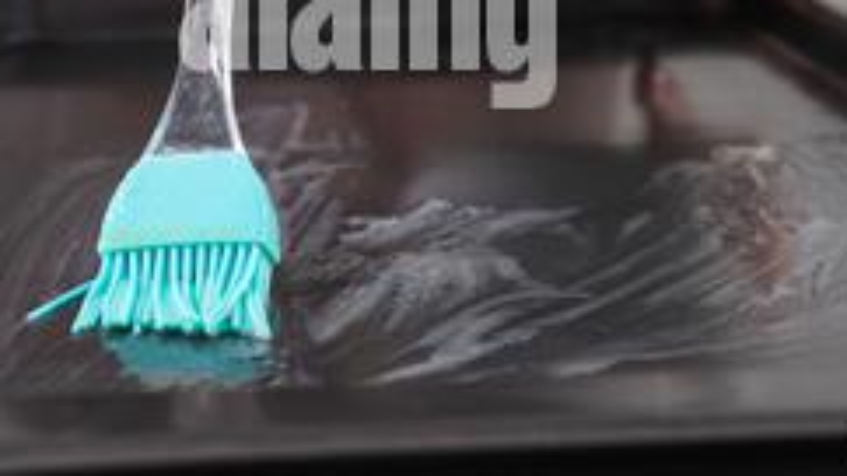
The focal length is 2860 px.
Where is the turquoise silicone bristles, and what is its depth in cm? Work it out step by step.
Pixel: (183, 250)
Edge pixels: (75, 330), (267, 190)
Span in pixels = sqrt((267 - 75)^2 + (330 - 190)^2) = 238 px
True span ≈ 5.0 cm
Depth = focal length * true span / span in pixels = 2860 * 5.0 / 238 = 60.1 cm
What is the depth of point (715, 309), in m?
0.588
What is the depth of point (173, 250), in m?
0.601
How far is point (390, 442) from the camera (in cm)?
50.1
